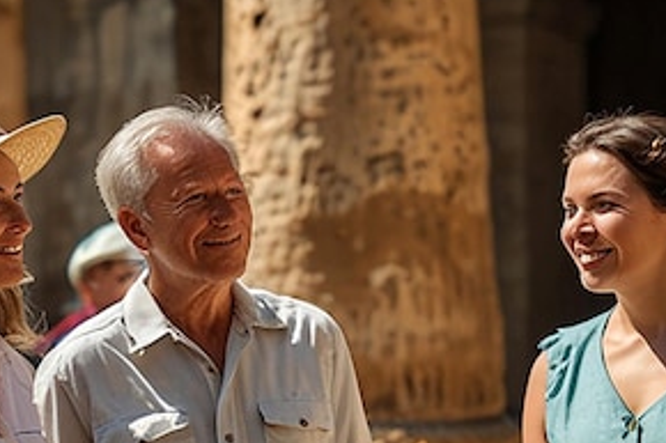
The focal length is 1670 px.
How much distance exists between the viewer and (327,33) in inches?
248

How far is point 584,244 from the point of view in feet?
10.5

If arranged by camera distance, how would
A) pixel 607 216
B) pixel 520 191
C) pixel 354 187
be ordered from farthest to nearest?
pixel 520 191
pixel 354 187
pixel 607 216

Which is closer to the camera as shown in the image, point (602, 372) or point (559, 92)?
point (602, 372)

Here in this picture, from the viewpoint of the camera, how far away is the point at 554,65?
10147 millimetres

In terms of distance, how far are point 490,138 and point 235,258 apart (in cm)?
680

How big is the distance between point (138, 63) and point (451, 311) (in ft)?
14.5

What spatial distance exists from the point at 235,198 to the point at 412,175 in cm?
304

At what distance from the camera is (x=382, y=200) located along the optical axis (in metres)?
6.27

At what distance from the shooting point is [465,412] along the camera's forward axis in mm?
6479

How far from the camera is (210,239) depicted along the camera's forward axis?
3274mm

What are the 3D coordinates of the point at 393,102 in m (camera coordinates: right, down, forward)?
(0.23, -0.45, 6.29)

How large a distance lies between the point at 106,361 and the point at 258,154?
319 cm

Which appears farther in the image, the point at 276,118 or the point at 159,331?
the point at 276,118

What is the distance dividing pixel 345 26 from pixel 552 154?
13.3ft

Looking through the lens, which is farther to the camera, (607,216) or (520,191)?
(520,191)

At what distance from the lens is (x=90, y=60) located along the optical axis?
418 inches

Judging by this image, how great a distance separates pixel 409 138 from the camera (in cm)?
631

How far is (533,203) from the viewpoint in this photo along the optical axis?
9.96 metres

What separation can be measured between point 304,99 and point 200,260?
10.2ft

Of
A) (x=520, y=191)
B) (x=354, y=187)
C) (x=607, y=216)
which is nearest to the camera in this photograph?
(x=607, y=216)

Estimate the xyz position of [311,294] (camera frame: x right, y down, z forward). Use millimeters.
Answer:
(-82, 276, 6272)

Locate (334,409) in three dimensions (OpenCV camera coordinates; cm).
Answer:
(0, 38, 339)
